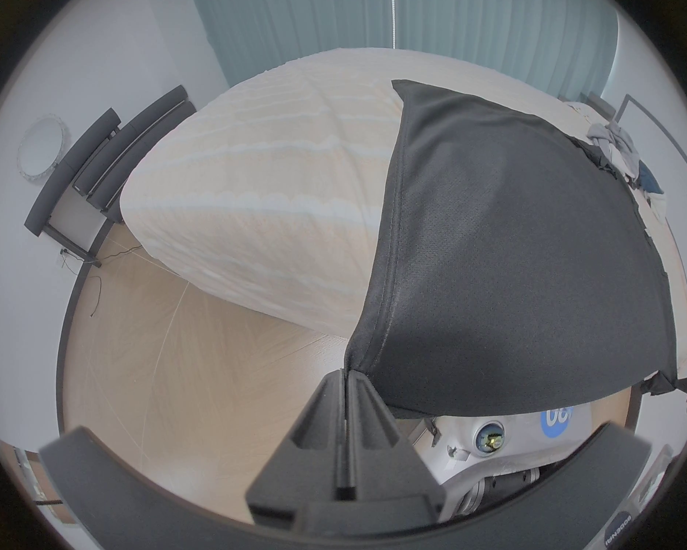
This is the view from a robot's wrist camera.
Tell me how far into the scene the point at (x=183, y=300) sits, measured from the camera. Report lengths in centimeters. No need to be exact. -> approximately 59cm
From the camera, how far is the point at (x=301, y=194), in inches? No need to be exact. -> approximately 5in
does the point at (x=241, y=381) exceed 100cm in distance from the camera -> nope
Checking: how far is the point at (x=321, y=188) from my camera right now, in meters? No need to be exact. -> approximately 0.14m
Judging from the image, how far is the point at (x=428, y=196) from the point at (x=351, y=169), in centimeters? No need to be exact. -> approximately 6cm
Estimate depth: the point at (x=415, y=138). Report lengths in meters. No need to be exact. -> approximately 0.14m
